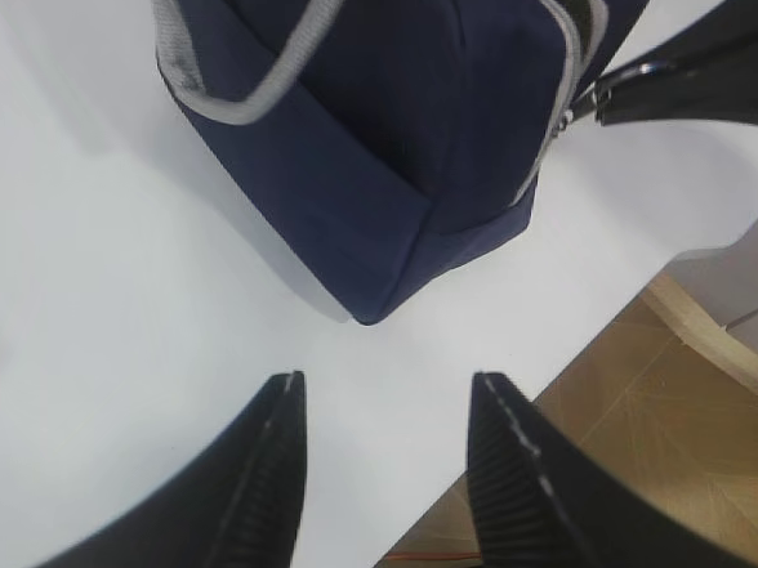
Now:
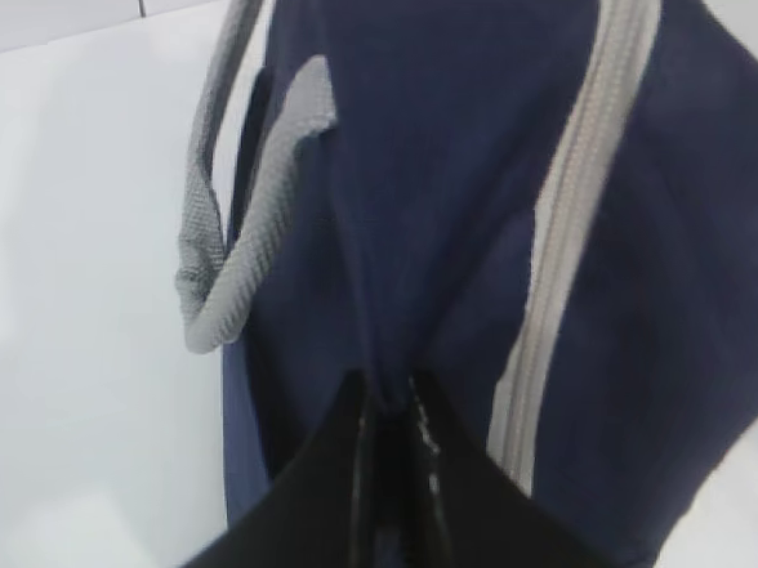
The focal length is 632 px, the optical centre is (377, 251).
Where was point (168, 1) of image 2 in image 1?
out of view
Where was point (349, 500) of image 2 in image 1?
on the gripper
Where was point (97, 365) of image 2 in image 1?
[51, 140]
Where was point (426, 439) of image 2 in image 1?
on the gripper
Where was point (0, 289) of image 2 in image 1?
out of view
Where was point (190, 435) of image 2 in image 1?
[133, 185]
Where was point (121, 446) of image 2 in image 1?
[81, 193]
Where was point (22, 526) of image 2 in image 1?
[15, 243]
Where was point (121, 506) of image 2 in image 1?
[89, 230]
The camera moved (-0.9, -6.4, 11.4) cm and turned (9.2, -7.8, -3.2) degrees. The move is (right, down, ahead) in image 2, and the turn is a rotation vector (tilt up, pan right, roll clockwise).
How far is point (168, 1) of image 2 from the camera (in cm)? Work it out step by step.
Same point in image 1: out of view, so can't triangulate
Estimated depth ≈ 48.4 cm
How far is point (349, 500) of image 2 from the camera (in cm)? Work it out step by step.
Same point in image 1: it moves with the camera, so can't triangulate
Estimated depth ≈ 7.5 cm
